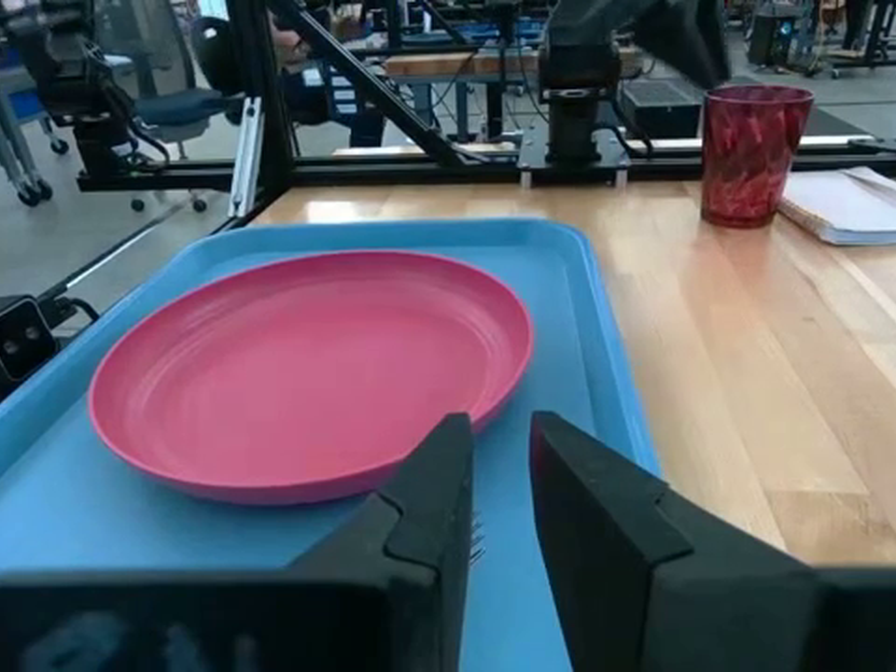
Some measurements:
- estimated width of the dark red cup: 75 millimetres
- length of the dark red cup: 123 millimetres
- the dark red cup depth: 505 millimetres
